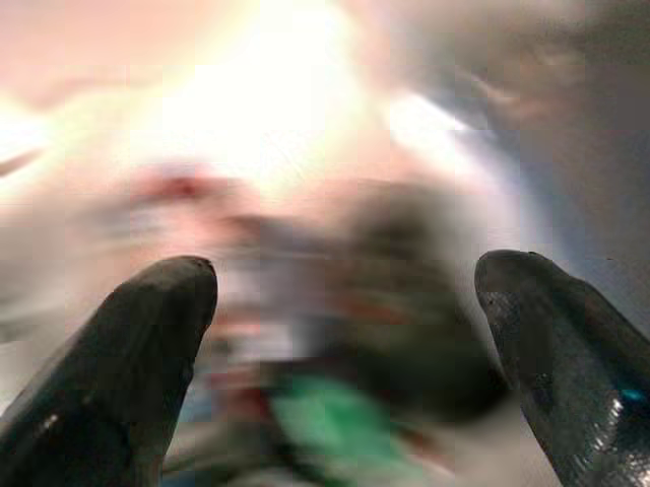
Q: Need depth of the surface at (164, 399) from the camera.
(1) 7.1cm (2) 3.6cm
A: (1)
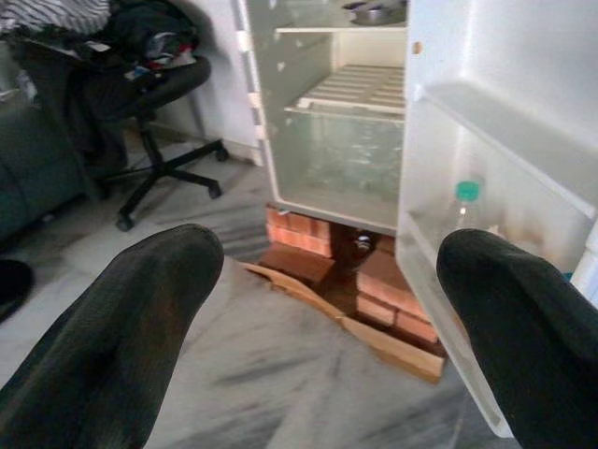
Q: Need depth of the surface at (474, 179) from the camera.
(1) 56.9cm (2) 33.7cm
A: (1)
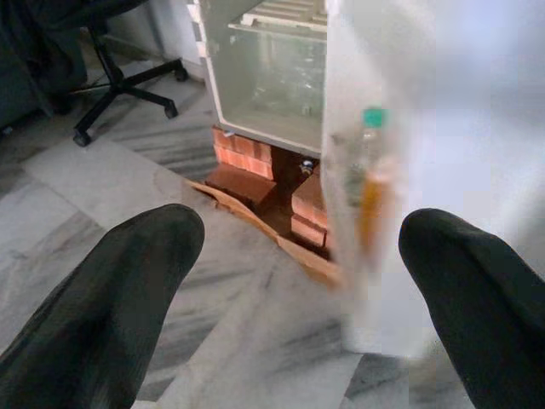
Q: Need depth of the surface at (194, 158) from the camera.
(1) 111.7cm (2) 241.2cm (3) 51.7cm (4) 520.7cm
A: (1)
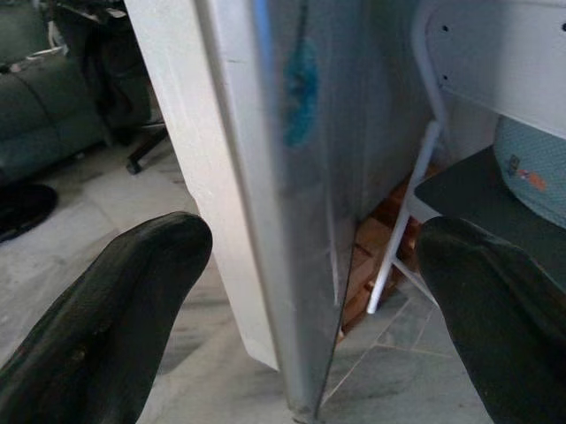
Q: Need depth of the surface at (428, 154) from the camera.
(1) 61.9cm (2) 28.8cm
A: (1)
